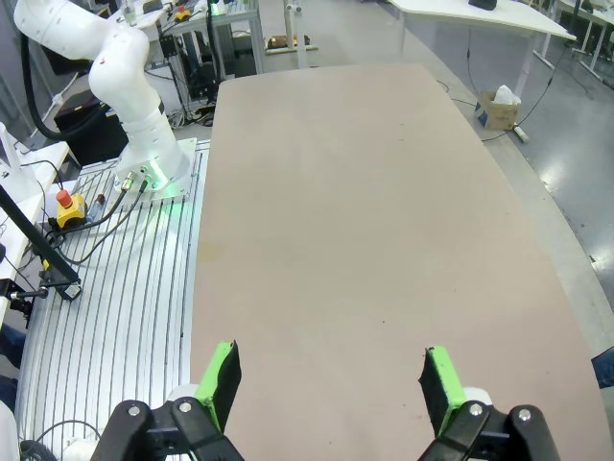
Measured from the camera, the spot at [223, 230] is 23 in away.
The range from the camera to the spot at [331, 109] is 30 in.
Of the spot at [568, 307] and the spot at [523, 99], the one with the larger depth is the spot at [523, 99].
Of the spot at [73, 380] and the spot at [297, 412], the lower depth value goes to the spot at [297, 412].
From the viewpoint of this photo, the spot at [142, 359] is 23 in away.
